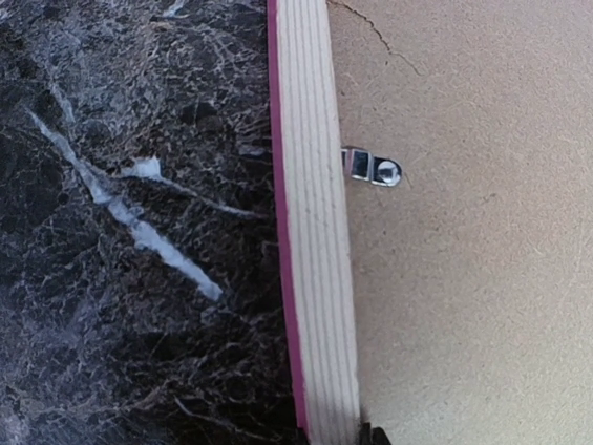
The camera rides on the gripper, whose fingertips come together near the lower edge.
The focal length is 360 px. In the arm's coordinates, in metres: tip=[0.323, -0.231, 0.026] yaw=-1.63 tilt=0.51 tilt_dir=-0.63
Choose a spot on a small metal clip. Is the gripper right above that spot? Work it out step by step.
Small metal clip: at (383, 172)
Spot straight below the gripper: (326, 431)
Offset right in the image ≈ 0.017 m
Offset up in the image ≈ 0.077 m
Image right, in the arm's axes = (cos(yaw), sin(yaw)) = (cos(-1.63), sin(-1.63)) = (-0.059, -0.998)
Image up, in the arm's axes = (-sin(yaw), cos(yaw)) = (0.998, -0.059)
Move = offset right · image right + offset up · image up = 0.017 · (-0.059, -0.998) + 0.077 · (0.998, -0.059) = (0.076, -0.022) m
New position = tip + move = (0.323, -0.231) + (0.076, -0.022) = (0.399, -0.253) m
Length of the move = √(0.076² + (-0.022)²) = 0.079 m
Lined up (within 0.02 m)? 0.079 ≥ 0.02, so no
